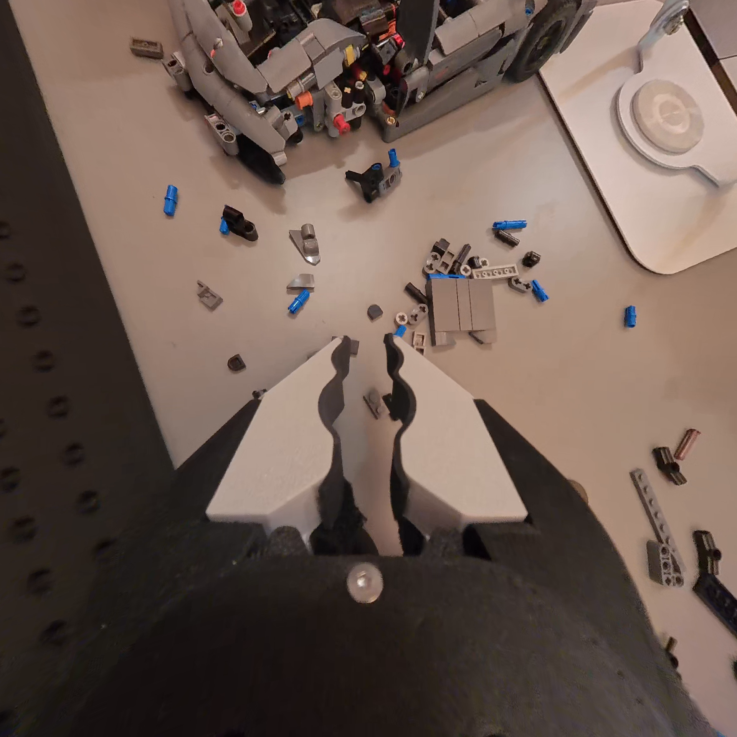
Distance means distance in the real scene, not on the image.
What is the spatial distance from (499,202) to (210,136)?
0.191 meters

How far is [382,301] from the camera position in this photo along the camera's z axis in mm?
189

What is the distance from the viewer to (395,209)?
0.658 feet

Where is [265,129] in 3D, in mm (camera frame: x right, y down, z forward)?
(-53, -124, 160)

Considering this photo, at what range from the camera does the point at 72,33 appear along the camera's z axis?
181 millimetres

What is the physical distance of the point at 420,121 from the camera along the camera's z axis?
206mm

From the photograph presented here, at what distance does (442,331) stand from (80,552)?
0.197 m

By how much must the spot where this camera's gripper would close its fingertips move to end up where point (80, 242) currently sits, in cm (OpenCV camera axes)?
(-14.7, -4.9, 0.5)

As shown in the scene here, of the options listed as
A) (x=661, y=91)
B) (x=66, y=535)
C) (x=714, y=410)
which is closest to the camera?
(x=66, y=535)

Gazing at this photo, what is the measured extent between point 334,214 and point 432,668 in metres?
0.206

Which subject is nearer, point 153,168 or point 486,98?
point 153,168

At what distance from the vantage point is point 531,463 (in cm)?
7.5

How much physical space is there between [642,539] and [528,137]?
11.20 inches

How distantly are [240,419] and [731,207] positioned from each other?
389mm

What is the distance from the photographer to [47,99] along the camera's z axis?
0.568 ft

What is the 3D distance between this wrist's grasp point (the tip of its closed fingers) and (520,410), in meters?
0.111

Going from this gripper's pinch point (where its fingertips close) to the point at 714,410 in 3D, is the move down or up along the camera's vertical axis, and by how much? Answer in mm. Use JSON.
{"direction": "down", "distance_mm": 44}

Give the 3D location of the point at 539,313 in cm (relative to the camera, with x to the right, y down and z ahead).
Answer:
(11.4, -3.7, 20.6)

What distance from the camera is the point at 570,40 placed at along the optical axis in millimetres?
227

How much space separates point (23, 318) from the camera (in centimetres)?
13.6

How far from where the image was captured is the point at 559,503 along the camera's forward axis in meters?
0.066

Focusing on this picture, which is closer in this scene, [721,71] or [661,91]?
[661,91]

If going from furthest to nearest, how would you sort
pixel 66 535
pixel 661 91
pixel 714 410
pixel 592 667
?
pixel 661 91, pixel 714 410, pixel 66 535, pixel 592 667

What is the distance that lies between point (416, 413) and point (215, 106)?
7.67 inches

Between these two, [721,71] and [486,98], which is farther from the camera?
[721,71]

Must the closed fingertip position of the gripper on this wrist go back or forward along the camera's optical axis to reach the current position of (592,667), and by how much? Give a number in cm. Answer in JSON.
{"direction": "back", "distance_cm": 11.1}

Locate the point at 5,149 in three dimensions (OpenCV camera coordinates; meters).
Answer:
(-0.173, -0.104, 0.147)
